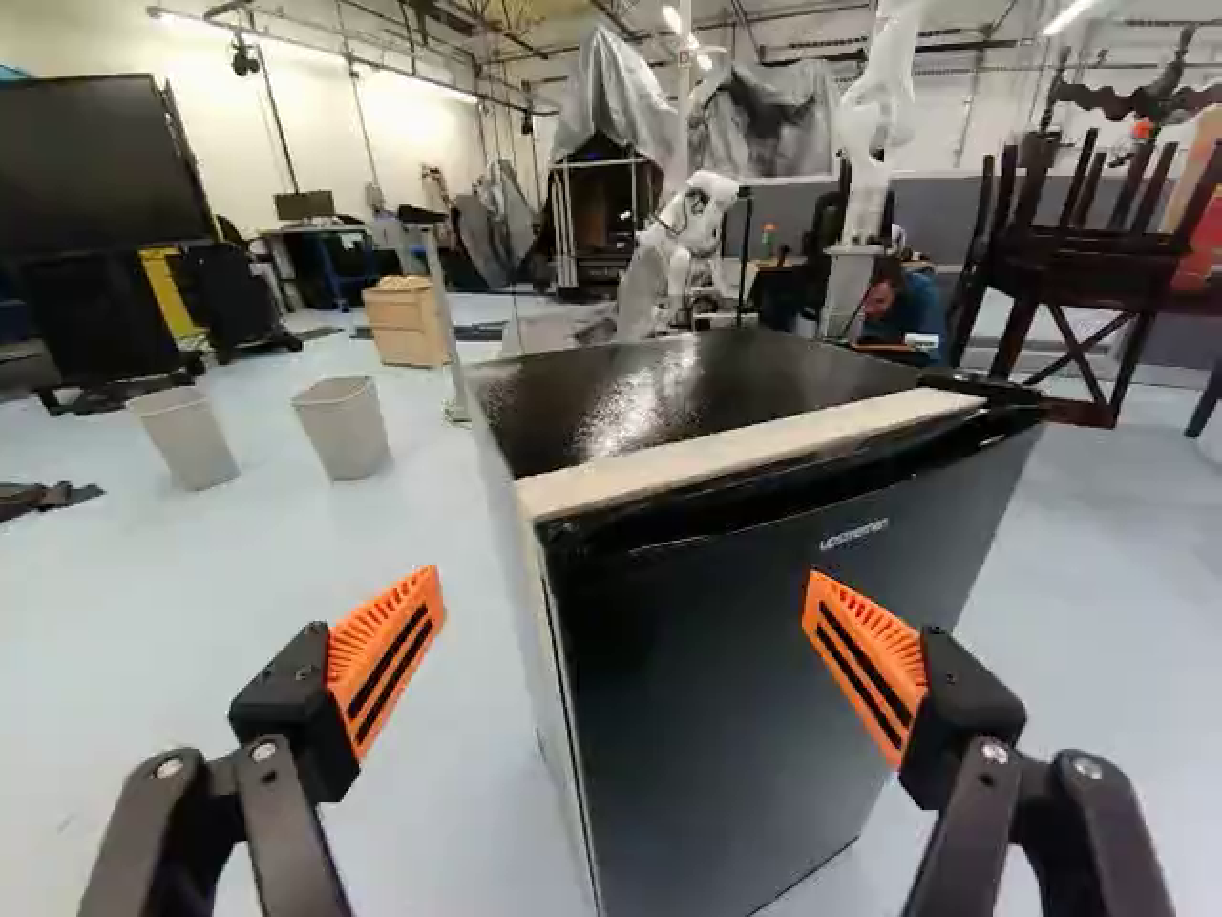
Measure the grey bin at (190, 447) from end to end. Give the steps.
True size ≈ 44.3 cm
Endpoints: (161, 389), (209, 485)
Size in the image = √((209 - 161)² + (485 - 389)²) = 107 px
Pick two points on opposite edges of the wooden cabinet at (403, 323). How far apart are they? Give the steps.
True size ≈ 63.0 cm
Endpoints: (394, 276), (412, 366)
Size in the image = √((412 - 394)² + (366 - 276)²) = 92 px
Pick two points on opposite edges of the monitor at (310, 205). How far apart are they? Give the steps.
True size ≈ 65.4 cm
Endpoints: (276, 208), (333, 203)
Size in the image = √((333 - 276)² + (208 - 203)²) = 57 px
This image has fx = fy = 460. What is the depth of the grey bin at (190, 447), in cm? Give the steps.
Depth = focal length · true size / size in the image = 460 · 44.3 / 107 = 190.4 cm
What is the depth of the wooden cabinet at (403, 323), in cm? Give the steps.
Depth = focal length · true size / size in the image = 460 · 63.0 / 92 = 315.0 cm
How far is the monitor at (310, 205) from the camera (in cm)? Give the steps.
Depth = focal length · true size / size in the image = 460 · 65.4 / 57 = 527.8 cm
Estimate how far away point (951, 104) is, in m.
5.253
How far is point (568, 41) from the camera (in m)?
6.247
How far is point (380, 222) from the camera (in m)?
6.086
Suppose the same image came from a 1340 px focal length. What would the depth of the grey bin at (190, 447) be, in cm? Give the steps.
Depth = focal length · true size / size in the image = 1340 · 44.3 / 107 = 554.8 cm
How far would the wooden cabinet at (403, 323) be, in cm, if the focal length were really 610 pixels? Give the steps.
Depth = focal length · true size / size in the image = 610 · 63.0 / 92 = 417.7 cm
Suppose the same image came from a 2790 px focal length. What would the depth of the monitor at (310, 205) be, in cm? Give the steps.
Depth = focal length · true size / size in the image = 2790 · 65.4 / 57 = 3201.2 cm
